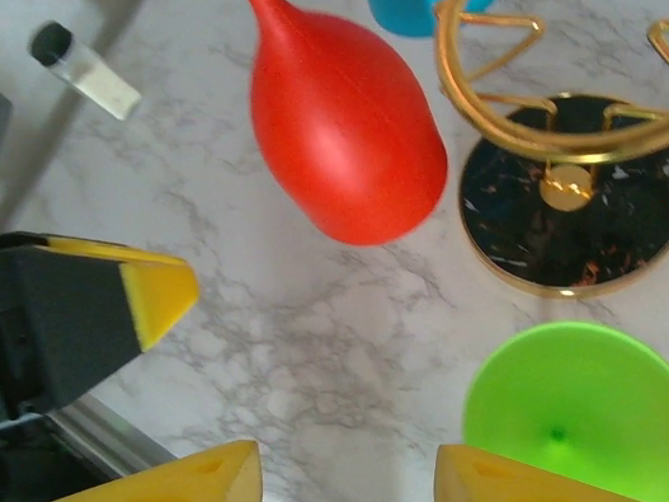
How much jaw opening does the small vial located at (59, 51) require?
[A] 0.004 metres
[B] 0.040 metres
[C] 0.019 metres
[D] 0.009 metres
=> B
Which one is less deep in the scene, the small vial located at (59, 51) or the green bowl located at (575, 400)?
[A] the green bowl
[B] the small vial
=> A
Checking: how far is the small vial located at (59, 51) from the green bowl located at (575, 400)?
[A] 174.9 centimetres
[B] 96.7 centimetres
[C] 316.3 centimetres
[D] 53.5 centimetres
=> D
